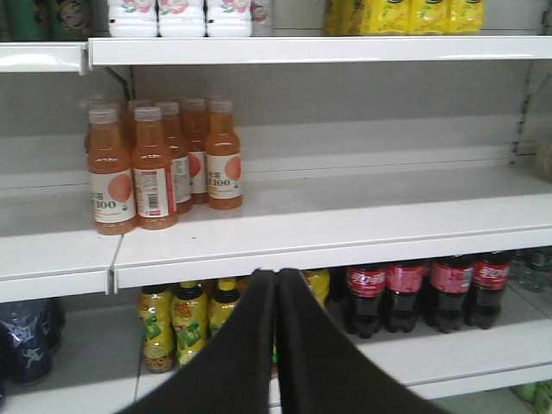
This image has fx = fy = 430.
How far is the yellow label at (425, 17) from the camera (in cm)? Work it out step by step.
True size ~ 5.9 cm
Edge pixels: (410, 17), (447, 17)
Apparent size = 447 - 410 = 37 px
Distance from the camera = focal length * true size / apparent size = 430 * 5.9 / 37 = 68.6 cm
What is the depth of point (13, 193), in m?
0.863
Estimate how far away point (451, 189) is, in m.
0.898
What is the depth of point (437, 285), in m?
0.892
